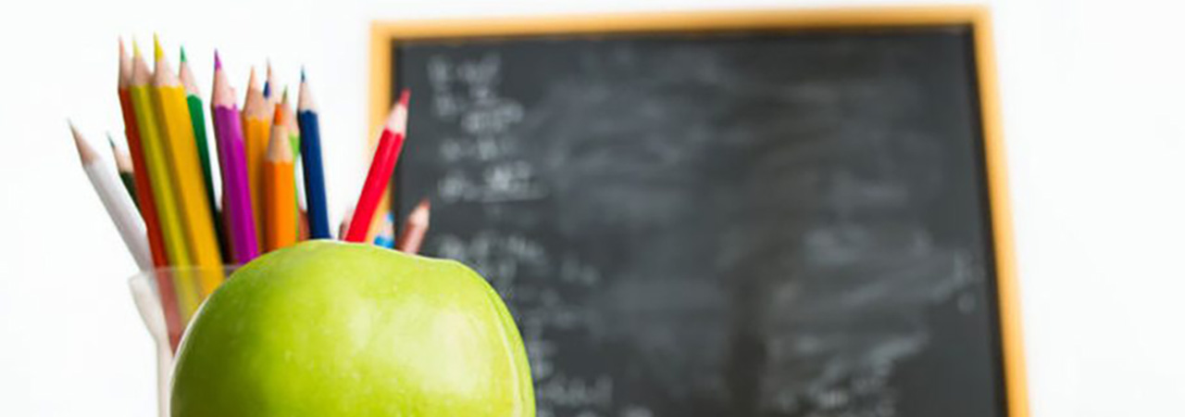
* **width across the orange pencil at pixel [257, 145]:** 0.007 metres
* **point-to-point distance the red pencil at pixel [148, 203]–the colored pencil at pixel [161, 185]:** 0.007 metres
* **direct distance the orange pencil at pixel [257, 145]–the green pencil at pixel [202, 145]:** 0.016 metres
* **the blue pencil at pixel [312, 164] distance to camera:** 0.392 metres
* **lens-to-green pencil at pixel [202, 145] distance:** 0.382 metres
* **range to the orange pencil at pixel [257, 145]:** 0.387 metres
